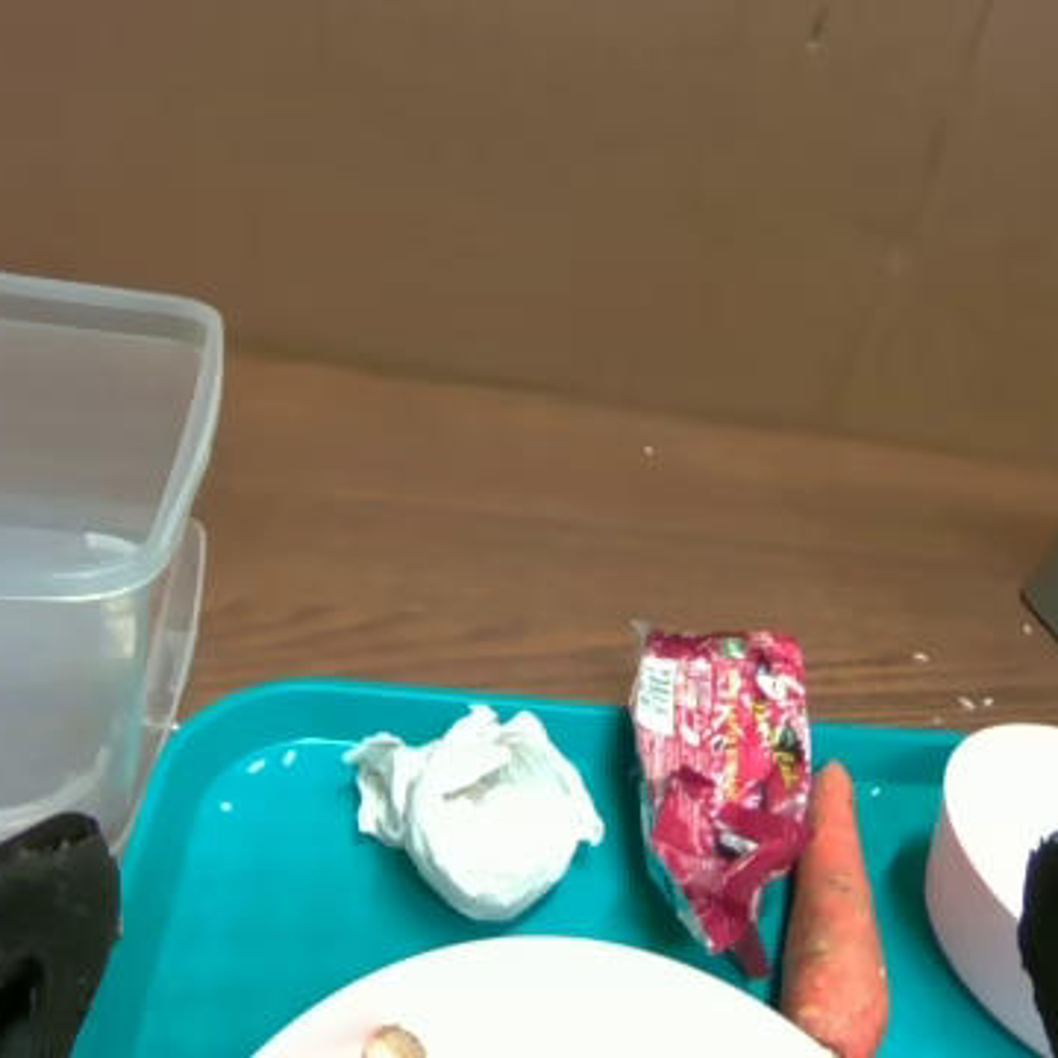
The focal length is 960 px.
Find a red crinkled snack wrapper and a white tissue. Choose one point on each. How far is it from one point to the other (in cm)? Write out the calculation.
Red crinkled snack wrapper: at (718, 703), depth ≈ 34.3 cm
White tissue: at (474, 797), depth ≈ 28.3 cm
Gap across the image ≈ 8.3 cm
Depth gap = 34.3 − 28.3 = 6.0 cm
Distance = √(gap across the image² + depth gap²) = √(8.3² + 6.0²) = 10.2 cm
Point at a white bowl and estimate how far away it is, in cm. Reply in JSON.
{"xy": [1035, 780], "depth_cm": 33.8}
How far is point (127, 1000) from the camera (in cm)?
23.3
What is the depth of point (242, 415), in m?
0.523
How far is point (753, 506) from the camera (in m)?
0.561
